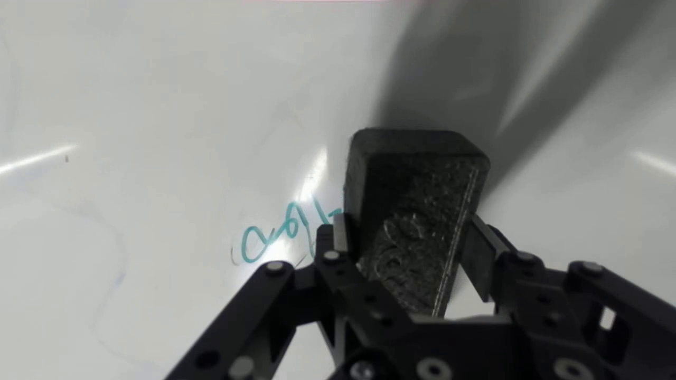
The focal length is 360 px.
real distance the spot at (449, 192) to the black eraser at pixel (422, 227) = 1.8 cm
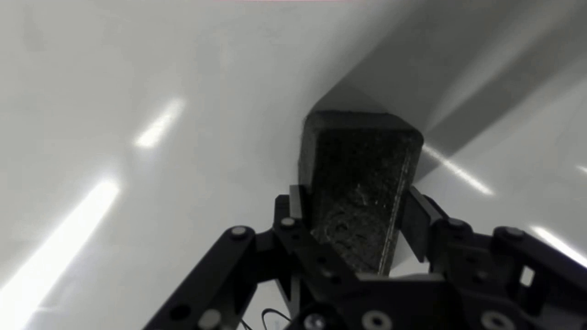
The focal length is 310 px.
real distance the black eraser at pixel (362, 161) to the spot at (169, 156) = 11.1 cm
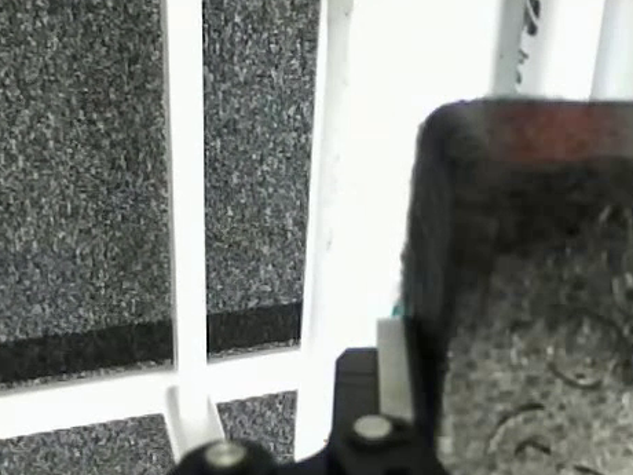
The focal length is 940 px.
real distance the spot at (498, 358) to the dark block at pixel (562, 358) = 1.0 cm
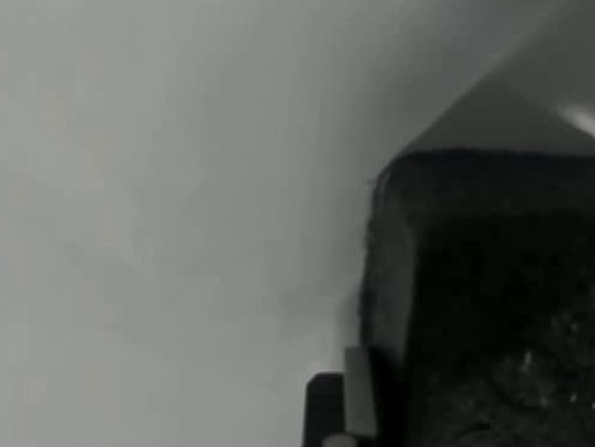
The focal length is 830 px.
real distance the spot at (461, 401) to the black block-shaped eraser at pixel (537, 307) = 2.2 cm
